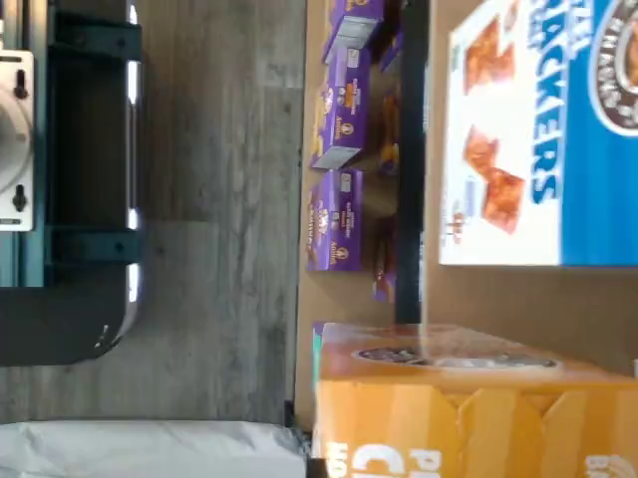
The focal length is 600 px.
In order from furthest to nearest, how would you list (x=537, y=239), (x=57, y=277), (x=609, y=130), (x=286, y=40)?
(x=286, y=40) > (x=57, y=277) > (x=537, y=239) > (x=609, y=130)

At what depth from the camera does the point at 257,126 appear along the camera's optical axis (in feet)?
3.534

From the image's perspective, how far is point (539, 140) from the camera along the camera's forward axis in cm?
25.2

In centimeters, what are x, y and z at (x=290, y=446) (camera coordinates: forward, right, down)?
(98.8, -6.0, 32.2)

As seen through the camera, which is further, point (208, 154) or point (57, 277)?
point (208, 154)

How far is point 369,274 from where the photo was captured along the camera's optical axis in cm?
103.0

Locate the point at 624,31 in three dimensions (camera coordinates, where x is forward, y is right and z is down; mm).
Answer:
(206, 101, -74)

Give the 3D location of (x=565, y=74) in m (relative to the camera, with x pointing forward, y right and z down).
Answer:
(0.238, 0.094, -0.069)

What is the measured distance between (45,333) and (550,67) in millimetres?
629

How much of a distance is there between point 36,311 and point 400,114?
49.2 centimetres

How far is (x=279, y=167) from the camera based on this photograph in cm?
108.1

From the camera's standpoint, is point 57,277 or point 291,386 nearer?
point 57,277

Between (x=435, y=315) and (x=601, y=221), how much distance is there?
0.543ft

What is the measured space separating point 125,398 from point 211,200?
36.8 cm

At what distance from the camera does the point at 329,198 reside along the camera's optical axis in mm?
829

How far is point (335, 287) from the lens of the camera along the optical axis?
1019mm

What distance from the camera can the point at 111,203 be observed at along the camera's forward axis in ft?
2.345

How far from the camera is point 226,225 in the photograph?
1.063 m

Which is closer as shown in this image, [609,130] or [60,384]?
[609,130]

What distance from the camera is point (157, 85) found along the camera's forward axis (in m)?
1.053

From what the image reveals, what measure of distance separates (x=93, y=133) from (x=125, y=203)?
88mm

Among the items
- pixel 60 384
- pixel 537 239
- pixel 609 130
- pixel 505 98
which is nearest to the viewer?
pixel 609 130

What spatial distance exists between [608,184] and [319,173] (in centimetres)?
82.1
